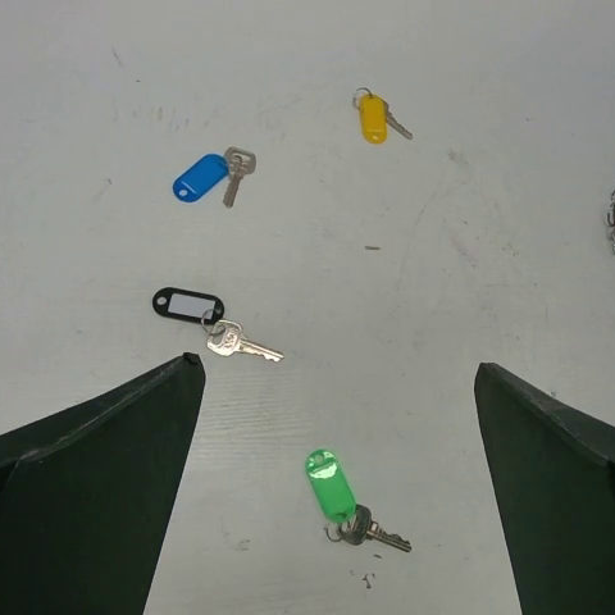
> If the small key at [226, 340] were pushed straight toward the green key at [335, 496], which way would it move from the camera's view, right or left?
Options: right | left
right
> If paint floods the photo upward from the bottom, does the green key at [335, 496] stay clear of it longer than the small key at [226, 340]?
Options: no | yes
no
> If the gripper's shell got scuffed by the small key at [226, 340], which side, left or right in the camera's view, would the scuff most likely be on?
Options: left | right
left
